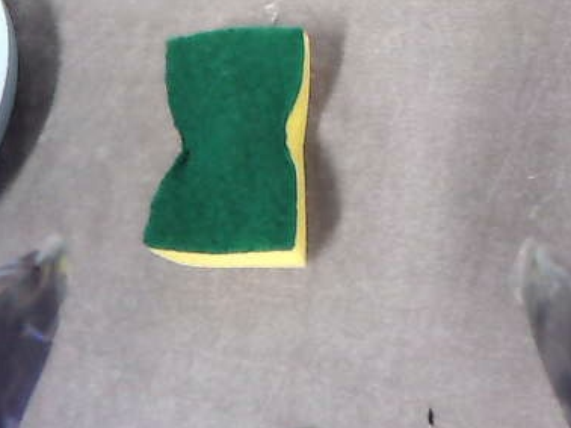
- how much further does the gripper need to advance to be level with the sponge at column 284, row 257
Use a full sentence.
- For the fingertips to be even with the sponge at column 284, row 257, the arm must advance 121 millimetres.
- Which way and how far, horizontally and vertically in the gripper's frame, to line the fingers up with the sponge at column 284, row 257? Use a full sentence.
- Aligning the claw with the sponge at column 284, row 257 in the gripper's frame takes 4 millimetres left and 75 millimetres down.
